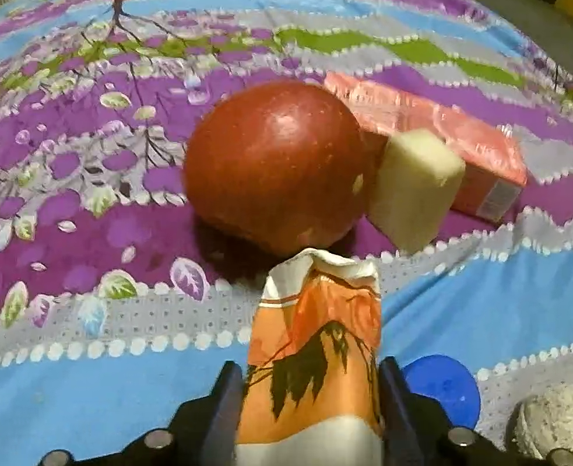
Input: Determine the distance from point [486, 20] to the orange tissue pack located at [311, 395]. Use millimeters. A rough figure will do. Write numbers in words.
Output: Five hundred ninety-three millimetres
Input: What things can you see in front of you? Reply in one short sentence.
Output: I can see a round reddish-brown object, an orange packet, a pinkish-red box, a pale yellow block, a round blue object and part of a pale round object on a patterned cloth.
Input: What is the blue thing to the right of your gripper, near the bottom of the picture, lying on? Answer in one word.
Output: Cloth
Input: Estimate, in the real 3D scene, the distance from point [513, 374] to point [19, 246]. Use millimeters. A rough figure will do. Write numbers in words.
Output: Two hundred forty-four millimetres
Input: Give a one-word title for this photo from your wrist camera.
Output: Grasping
